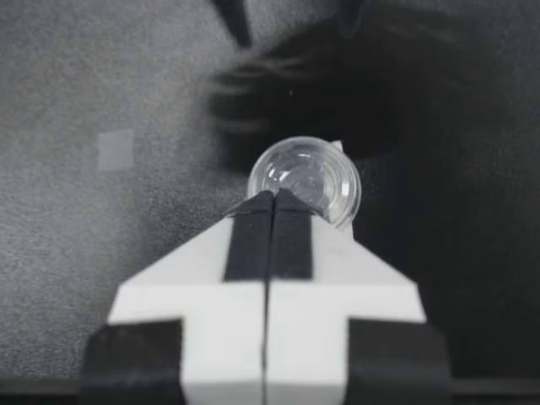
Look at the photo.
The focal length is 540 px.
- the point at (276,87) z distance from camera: 272 mm.
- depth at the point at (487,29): 265 mm.
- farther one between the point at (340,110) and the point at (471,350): The point at (340,110).
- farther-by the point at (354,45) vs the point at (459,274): 40 mm.
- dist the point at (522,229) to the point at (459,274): 35 mm.
